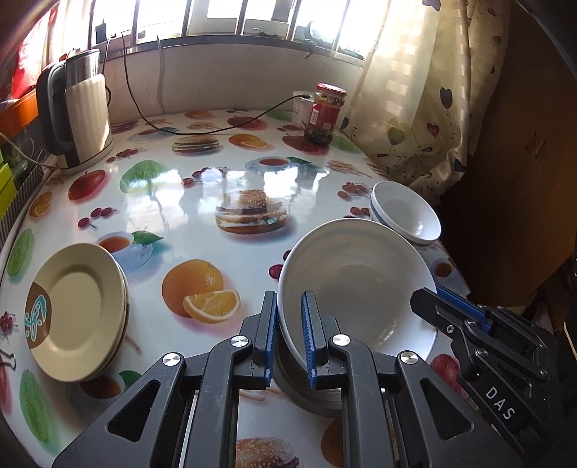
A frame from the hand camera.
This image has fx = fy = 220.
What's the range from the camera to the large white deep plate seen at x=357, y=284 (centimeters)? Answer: About 15.5 centimeters
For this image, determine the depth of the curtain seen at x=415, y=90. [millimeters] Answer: About 395 millimeters
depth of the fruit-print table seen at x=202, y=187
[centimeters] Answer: About 29.9 centimeters
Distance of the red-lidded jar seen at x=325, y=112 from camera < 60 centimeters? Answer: Yes
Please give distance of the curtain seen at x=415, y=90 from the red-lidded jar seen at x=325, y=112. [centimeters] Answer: About 27.5 centimeters
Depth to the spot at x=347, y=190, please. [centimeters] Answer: About 36.2 centimeters
